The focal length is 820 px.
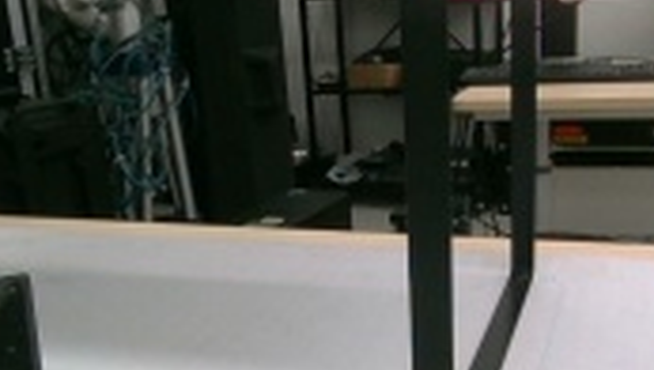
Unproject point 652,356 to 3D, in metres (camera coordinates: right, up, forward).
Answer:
(0.130, -0.069, 0.319)

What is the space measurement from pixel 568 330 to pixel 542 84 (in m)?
1.216

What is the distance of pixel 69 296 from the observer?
44.1 centimetres

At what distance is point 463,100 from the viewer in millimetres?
1365

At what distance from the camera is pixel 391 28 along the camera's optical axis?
3.405 m

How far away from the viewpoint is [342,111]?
350.2 centimetres

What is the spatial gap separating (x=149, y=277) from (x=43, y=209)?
1.750 m

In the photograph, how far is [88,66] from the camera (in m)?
2.578

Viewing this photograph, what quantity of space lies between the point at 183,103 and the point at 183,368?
233.3 centimetres

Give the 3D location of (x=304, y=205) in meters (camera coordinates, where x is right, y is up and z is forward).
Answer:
(-0.051, -0.051, 1.931)

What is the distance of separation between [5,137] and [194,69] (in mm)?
723

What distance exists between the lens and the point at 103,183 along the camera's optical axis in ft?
7.550

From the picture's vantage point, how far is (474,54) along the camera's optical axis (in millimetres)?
3143

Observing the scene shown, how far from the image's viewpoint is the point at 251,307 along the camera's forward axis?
1.329ft

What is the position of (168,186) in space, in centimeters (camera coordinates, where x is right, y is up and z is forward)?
(-48.9, -0.9, 258.2)

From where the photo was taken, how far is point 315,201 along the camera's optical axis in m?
1.981

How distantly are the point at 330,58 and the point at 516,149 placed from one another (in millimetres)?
3170

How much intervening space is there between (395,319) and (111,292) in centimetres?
16.0
